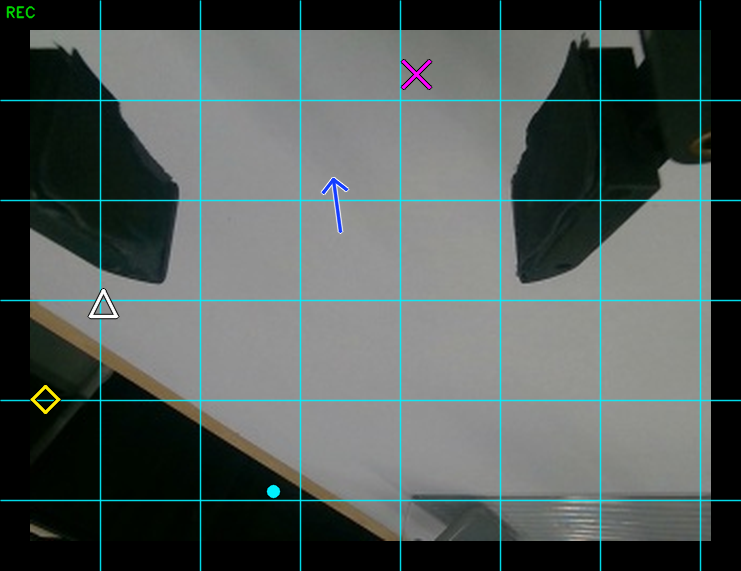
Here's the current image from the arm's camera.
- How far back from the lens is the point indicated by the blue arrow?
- 7.5 in from the camera.
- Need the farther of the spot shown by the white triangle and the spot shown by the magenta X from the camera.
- Probably the spot shown by the white triangle.
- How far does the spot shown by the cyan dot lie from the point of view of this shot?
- It's about 59.2 in away.
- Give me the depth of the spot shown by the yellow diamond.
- Depth: 60.9 in.
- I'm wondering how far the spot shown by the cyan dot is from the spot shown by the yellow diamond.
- ~31.8 in
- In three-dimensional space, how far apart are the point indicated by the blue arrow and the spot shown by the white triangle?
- Somewhere around 9.1 in.
